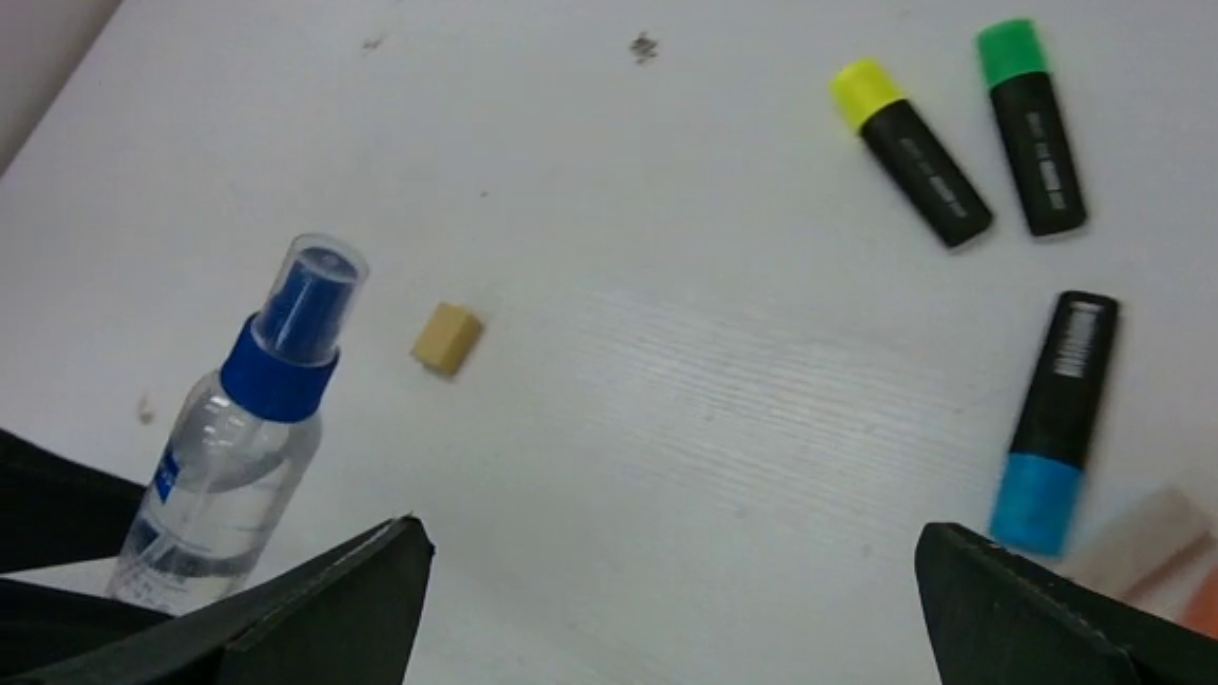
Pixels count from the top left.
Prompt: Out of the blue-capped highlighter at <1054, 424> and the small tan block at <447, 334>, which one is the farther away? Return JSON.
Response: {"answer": "small tan block"}

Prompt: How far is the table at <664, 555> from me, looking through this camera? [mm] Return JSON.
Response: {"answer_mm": 351}

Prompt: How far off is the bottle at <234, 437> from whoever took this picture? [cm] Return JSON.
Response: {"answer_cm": 19.1}

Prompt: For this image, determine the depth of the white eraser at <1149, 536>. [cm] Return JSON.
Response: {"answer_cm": 28.5}

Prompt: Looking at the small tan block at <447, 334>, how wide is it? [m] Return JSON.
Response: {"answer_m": 0.027}

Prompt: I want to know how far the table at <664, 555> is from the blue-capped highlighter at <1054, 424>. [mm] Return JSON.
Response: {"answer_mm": 161}

